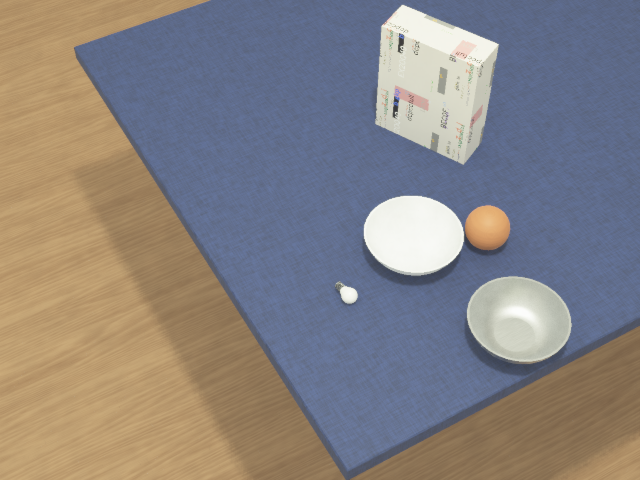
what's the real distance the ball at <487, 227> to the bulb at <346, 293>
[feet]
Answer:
roughly 0.8 ft
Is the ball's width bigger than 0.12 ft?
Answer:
yes
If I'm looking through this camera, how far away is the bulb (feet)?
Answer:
roughly 4.9 ft
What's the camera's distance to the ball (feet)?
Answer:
roughly 5.0 ft
